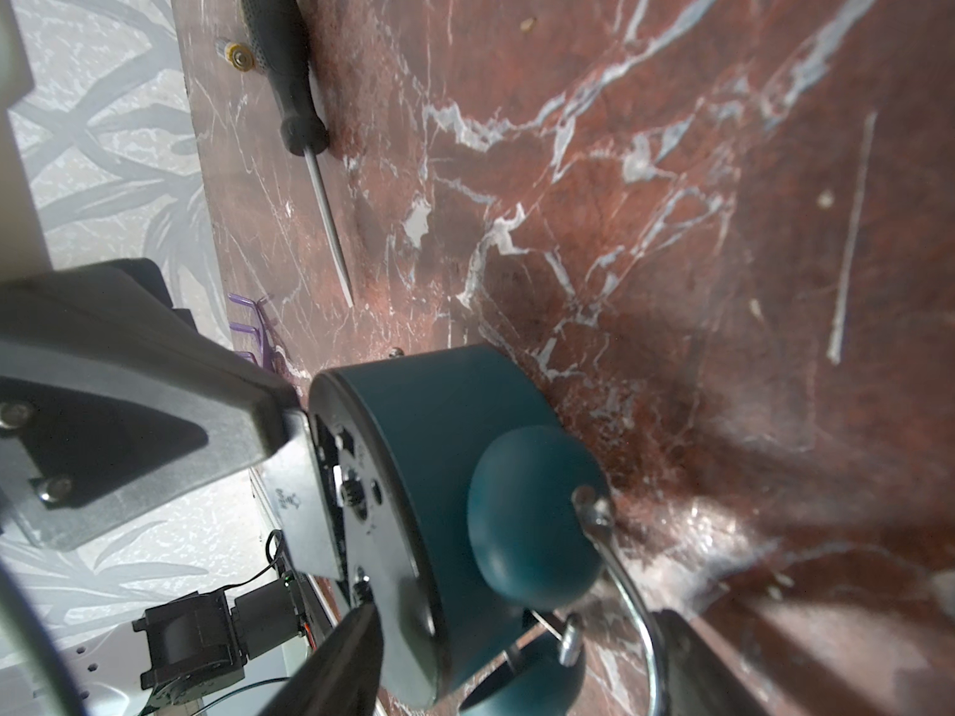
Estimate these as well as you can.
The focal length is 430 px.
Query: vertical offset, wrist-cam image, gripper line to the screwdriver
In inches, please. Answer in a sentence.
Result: In the gripper frame, the vertical correction needed to align with the screwdriver is 5.4 inches up.
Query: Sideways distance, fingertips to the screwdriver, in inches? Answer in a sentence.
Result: The horizontal offset in the image from the tool tip to the screwdriver is 4.3 inches to the left.
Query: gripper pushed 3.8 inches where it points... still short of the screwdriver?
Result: yep
